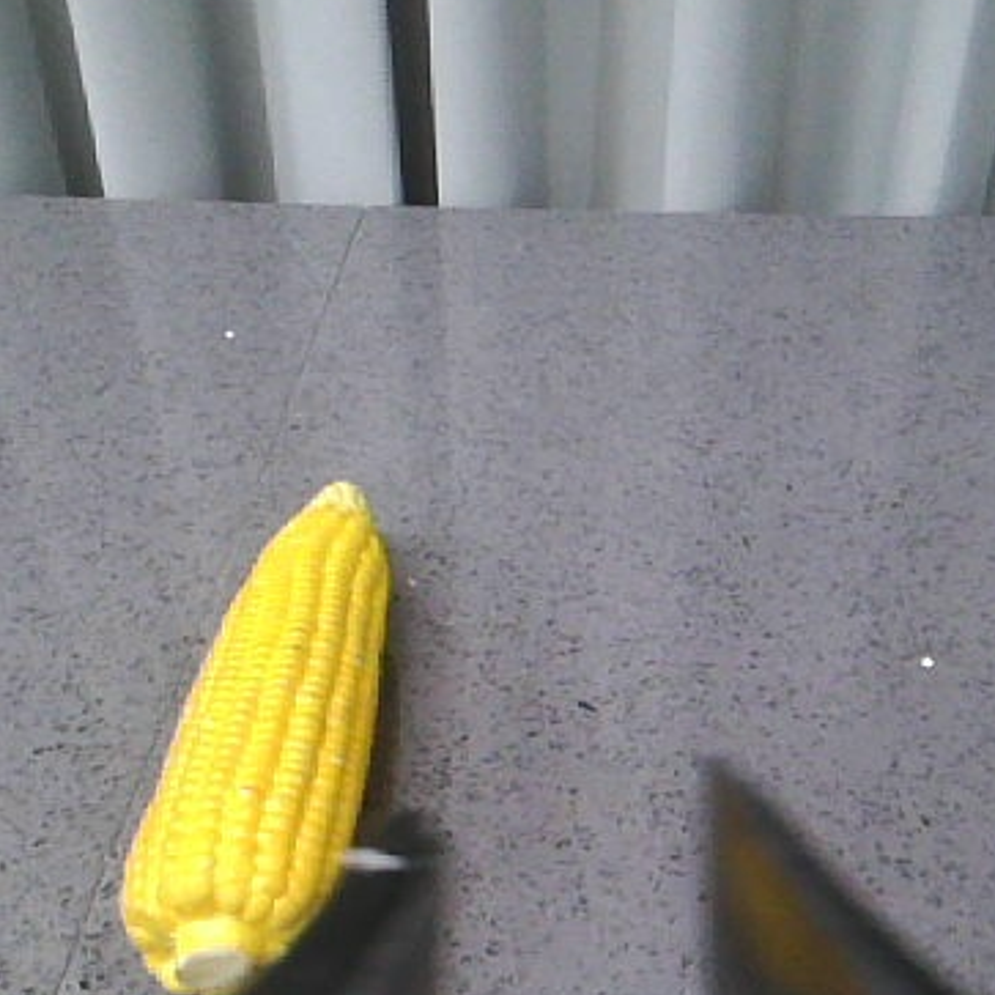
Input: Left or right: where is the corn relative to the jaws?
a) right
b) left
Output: b
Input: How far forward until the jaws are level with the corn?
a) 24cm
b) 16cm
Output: b
